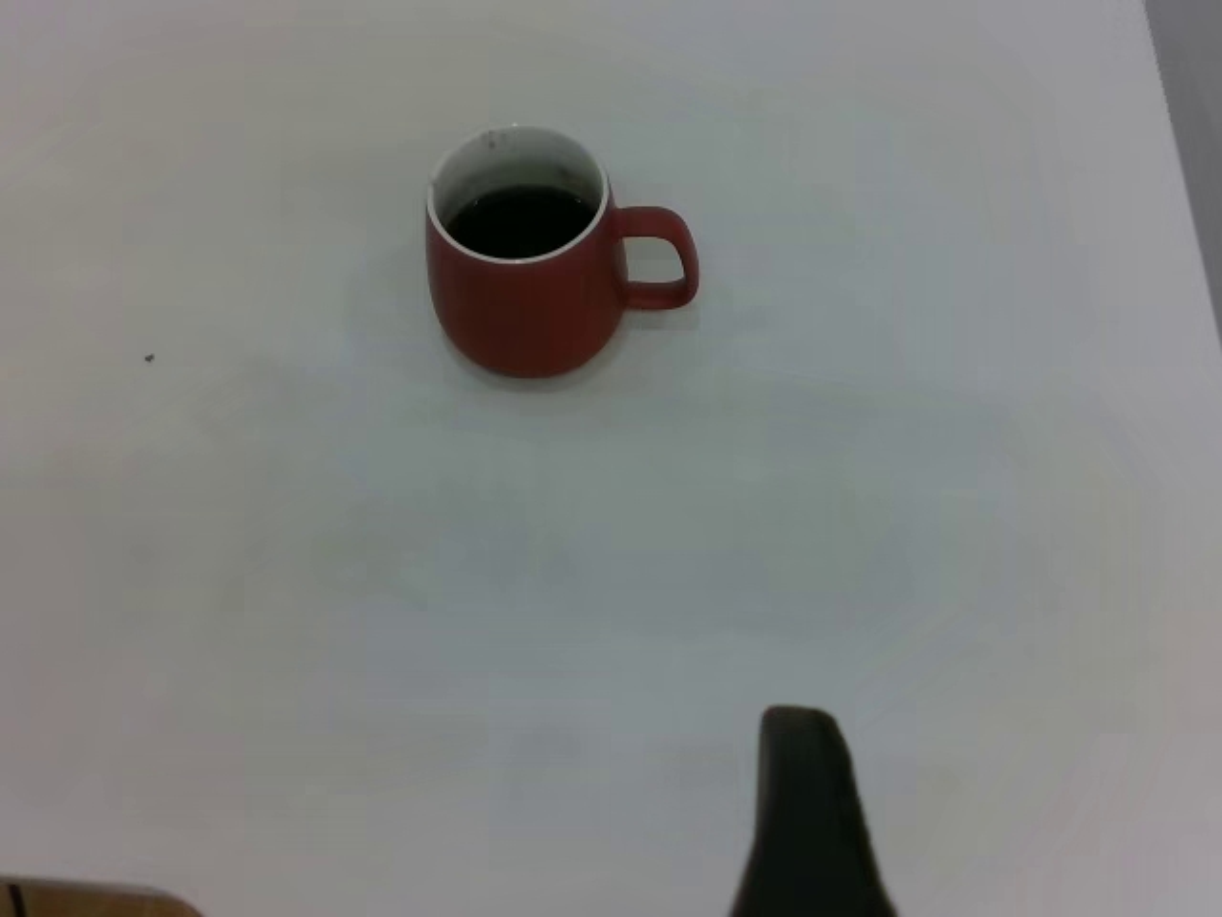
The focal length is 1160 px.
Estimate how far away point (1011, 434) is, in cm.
55.4
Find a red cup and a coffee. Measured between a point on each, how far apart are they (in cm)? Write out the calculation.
Red cup: pixel (527, 316), depth ≈ 51.9 cm
Coffee: pixel (527, 220), depth ≈ 55.1 cm
Difference in the image plane ≈ 4.9 cm
Depth difference = 55.1 − 51.9 = 3.2 cm
Total distance = √(difference in the image plane² + depth difference²) = √(4.9² + 3.2²) = 5.9 cm
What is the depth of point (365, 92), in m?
0.658
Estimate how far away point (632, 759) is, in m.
0.480
